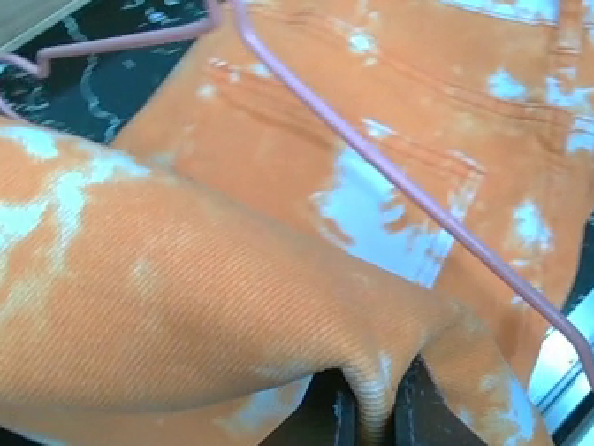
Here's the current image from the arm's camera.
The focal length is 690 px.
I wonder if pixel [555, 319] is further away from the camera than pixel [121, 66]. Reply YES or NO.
NO
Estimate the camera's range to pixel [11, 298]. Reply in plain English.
Pixel [11, 298] has a depth from the camera of 14.4 centimetres.
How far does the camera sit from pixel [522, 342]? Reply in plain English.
The depth of pixel [522, 342] is 31.5 centimetres.
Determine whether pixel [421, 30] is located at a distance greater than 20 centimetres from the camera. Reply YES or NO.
YES
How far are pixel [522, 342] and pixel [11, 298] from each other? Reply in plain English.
Pixel [522, 342] and pixel [11, 298] are 24.0 centimetres apart.
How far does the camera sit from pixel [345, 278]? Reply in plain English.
From the look of it, pixel [345, 278] is 12.3 centimetres from the camera.
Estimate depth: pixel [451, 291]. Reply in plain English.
In camera coordinates, pixel [451, 291] has a depth of 31.8 centimetres.
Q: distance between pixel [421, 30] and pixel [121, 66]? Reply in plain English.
The vector from pixel [421, 30] to pixel [121, 66] has a length of 16.3 centimetres.
